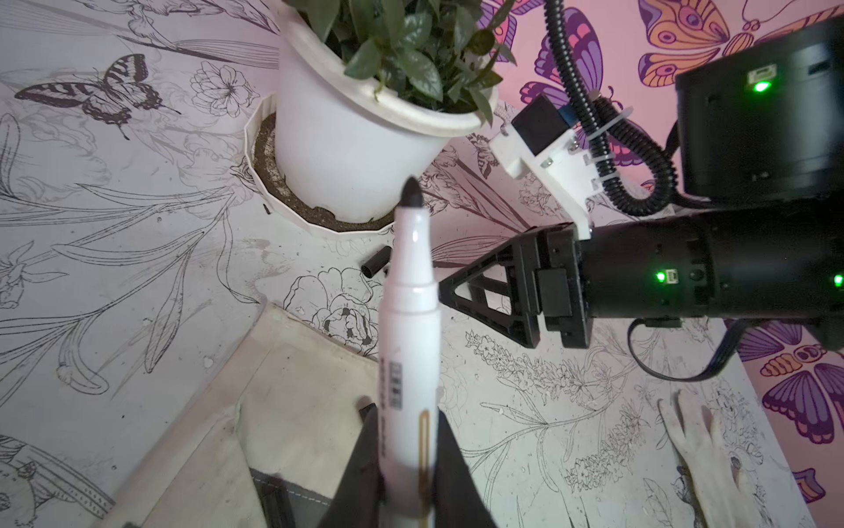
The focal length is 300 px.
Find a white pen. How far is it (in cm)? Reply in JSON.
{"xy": [409, 314], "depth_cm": 5.8}
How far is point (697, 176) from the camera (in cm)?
15.1
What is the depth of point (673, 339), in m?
0.471
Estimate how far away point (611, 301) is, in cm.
17.5
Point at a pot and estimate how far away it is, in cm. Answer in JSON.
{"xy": [353, 141], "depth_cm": 19.6}
